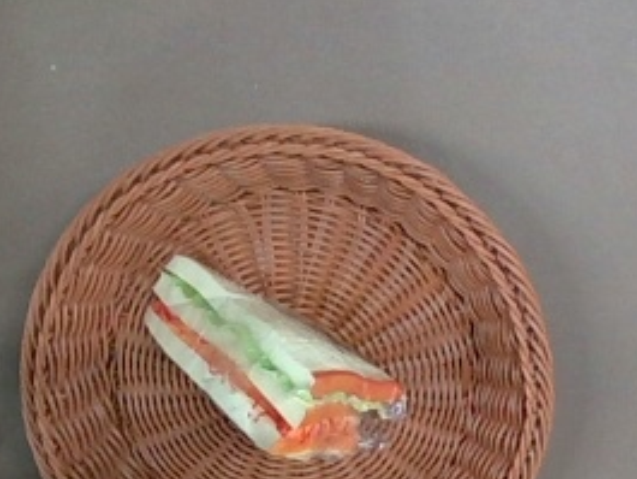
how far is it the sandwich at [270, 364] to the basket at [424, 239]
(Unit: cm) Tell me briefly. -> The distance is about 12.8 cm.
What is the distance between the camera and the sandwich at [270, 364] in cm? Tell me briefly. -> Roughly 45.1 cm from the viewpoint.
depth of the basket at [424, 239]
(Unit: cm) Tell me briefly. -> Somewhere near 52.8 cm.
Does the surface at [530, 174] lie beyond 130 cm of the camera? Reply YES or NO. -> NO
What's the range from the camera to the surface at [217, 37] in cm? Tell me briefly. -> 54.2 cm or so.
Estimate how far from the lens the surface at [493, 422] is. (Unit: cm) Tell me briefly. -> That's 52.5 cm.
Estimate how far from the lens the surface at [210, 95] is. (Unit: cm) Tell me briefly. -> The surface at [210, 95] sits about 54.6 cm away.
